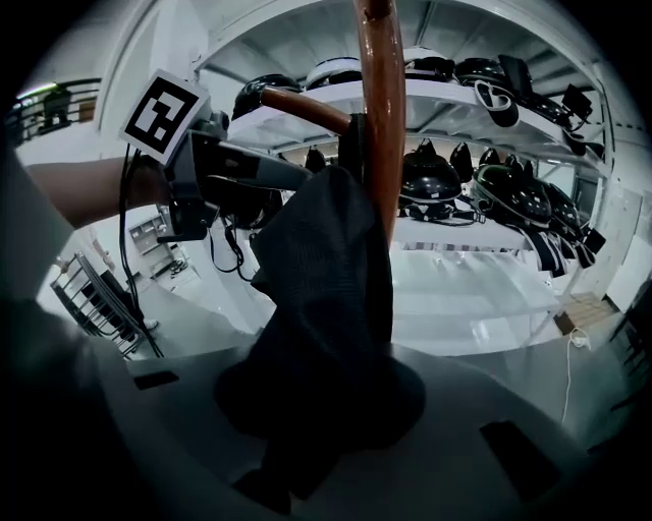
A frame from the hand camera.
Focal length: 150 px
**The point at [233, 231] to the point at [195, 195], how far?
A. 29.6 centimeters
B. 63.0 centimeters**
B

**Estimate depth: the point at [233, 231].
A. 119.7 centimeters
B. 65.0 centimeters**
B

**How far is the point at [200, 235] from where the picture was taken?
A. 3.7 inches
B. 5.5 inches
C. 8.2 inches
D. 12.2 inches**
B

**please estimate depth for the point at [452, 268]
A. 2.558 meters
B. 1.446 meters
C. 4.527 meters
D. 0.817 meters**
D

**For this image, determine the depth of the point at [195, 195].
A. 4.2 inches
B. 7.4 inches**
A

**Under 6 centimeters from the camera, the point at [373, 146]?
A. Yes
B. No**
B

